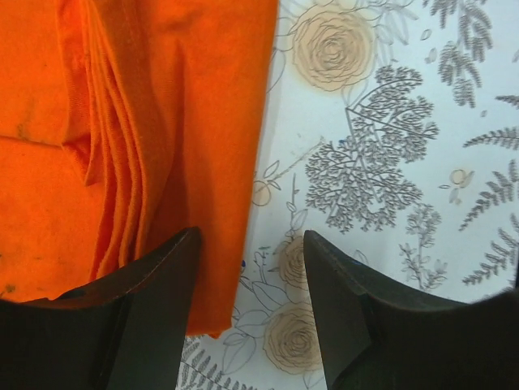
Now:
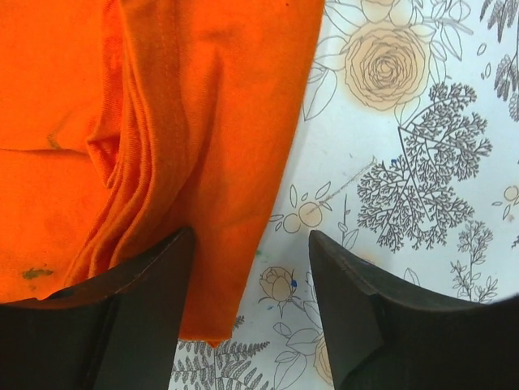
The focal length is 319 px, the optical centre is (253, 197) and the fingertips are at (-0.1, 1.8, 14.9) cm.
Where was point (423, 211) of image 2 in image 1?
[372, 193]
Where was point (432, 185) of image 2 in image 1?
[380, 167]
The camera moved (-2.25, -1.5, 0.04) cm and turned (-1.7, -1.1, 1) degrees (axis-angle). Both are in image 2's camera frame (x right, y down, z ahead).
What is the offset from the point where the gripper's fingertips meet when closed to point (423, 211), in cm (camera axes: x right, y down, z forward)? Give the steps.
Same point in image 1: (372, 193)
Lens distortion: small
With the camera's turn undone = (372, 193) rotated by (1.7, 1.1, -1) degrees = (379, 181)
Disparity in x = 379 − 423 = -44 px
Pixels from centre = 379 − 253 = 126 px
Depth = (focal length × move right − pixels from centre × move ahead) / disparity = (319 × (-2.25) − 126 × 0.04) / (-44) = (-717.75 − 5.04) / (-44) = -722.79 / (-44) = 16.4 cm
Right of the camera ≈ 8.9 cm
Down from the camera ≈ 0.7 cm
From the fingertips = (right, down, depth) − fingertips = (8.9, 0.7, 16.4) − (-0.1, 1.8, 14.9) = (9.0, -1.1, 1.5) cm
Would closing now pinch that exact spot? no
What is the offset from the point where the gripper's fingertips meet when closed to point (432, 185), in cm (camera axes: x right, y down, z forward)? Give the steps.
Same point in image 1: (380, 167)
Lens distortion: small
With the camera's turn undone = (380, 167) rotated by (1.7, 1.1, -1) degrees = (387, 155)
Disparity in x = 387 − 432 = -45 px
Pixels from centre = 387 − 253 = 134 px
Depth = (focal length × move right − pixels from centre × move ahead) / disparity = (319 × (-2.25) − 134 × 0.04) / (-45) = (-717.75 − 5.36) / (-45) = -723.11 / (-45) = 16.1 cm
Right of the camera ≈ 9.2 cm
Down from the camera ≈ -0.6 cm
From the fingertips = (right, down, depth) − fingertips = (9.2, -0.6, 16.1) − (-0.1, 1.8, 14.9) = (9.3, -2.4, 1.2) cm
Would closing now pinch that exact spot? no
